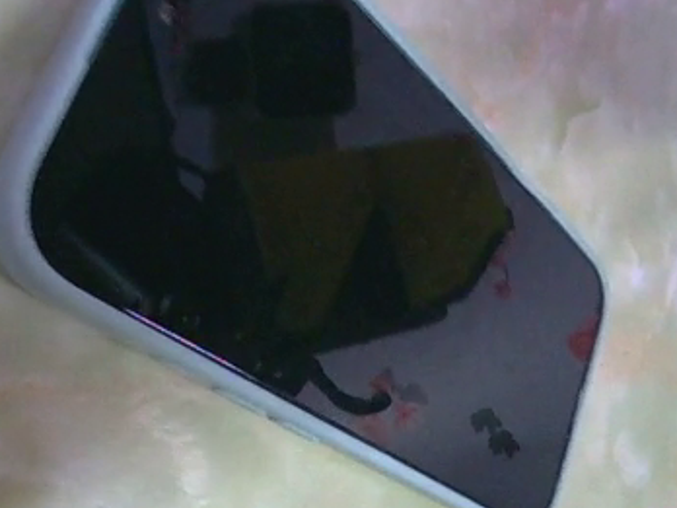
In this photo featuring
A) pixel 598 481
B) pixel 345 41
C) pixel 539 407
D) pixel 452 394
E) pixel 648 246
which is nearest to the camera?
pixel 345 41

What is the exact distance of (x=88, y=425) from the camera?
0.113 metres

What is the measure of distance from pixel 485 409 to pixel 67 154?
4.19 inches

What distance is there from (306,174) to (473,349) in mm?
58

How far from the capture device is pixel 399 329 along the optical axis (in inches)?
5.82

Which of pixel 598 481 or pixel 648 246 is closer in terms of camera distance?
pixel 598 481

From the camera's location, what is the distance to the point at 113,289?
0.105 meters

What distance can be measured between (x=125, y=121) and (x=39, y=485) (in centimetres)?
5.4

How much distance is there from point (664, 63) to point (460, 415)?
0.511ft

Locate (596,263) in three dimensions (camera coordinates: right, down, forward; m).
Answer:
(0.066, 0.003, 0.202)

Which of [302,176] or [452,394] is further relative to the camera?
[452,394]

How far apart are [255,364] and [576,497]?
5.11 inches

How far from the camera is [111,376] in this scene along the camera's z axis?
0.116 metres

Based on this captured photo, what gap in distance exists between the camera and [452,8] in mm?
179

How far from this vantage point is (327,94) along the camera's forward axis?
13.5 cm

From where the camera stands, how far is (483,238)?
0.550ft

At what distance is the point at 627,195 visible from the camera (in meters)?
0.237

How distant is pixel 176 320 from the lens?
4.42 inches

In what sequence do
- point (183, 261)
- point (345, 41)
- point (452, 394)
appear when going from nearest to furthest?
point (183, 261)
point (345, 41)
point (452, 394)

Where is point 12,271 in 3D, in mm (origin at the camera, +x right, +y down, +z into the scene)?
(-44, 2, 100)

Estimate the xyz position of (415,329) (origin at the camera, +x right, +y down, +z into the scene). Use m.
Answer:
(0.015, 0.015, 0.151)

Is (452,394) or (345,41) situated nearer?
(345,41)

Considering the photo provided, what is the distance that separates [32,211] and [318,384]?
0.058 m
